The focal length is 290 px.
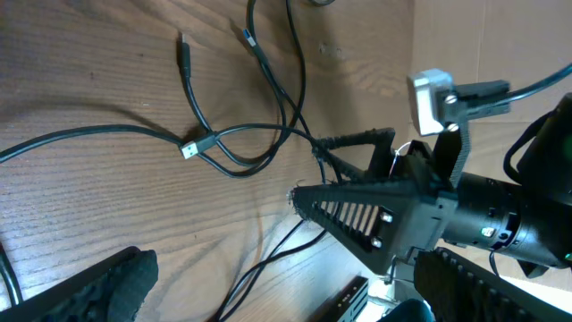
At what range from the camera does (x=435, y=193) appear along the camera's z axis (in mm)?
180

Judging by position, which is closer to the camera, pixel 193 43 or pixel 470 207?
pixel 470 207

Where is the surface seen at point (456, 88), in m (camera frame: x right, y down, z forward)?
(0.108, -0.046, 0.184)

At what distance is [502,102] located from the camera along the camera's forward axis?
0.590ft

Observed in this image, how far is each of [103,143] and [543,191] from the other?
11.91 inches

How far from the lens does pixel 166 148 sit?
0.23 meters

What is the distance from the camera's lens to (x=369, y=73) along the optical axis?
578mm

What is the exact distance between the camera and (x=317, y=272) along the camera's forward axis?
462 mm

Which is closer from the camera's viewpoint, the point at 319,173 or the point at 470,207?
the point at 470,207

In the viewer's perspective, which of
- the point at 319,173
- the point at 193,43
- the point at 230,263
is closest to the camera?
the point at 193,43

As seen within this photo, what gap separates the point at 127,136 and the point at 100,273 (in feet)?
0.51

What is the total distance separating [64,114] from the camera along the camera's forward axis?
0.579 ft

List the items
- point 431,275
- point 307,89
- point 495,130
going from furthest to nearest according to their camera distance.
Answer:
point 495,130
point 307,89
point 431,275

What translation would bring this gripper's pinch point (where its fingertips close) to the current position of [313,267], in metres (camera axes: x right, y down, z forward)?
(0.040, 0.131, 0.355)

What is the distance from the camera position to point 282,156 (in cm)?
36.2

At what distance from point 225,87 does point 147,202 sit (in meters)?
0.13

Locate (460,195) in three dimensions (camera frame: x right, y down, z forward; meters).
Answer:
(0.123, 0.024, 0.205)

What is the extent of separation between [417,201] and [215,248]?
19.6cm

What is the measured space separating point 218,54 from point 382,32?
0.48 m

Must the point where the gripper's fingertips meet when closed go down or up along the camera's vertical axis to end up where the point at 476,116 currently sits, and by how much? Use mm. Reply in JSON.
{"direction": "up", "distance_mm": 63}

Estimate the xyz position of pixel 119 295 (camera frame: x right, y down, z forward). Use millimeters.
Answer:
(-48, 38, 82)

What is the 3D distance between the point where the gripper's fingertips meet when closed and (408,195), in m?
0.11

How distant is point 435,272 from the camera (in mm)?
92

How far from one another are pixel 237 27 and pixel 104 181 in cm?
18.6

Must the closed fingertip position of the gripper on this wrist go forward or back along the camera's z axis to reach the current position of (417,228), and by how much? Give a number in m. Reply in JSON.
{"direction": "forward", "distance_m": 0.086}

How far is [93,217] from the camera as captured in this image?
194 mm

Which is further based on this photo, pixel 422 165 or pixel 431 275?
pixel 422 165
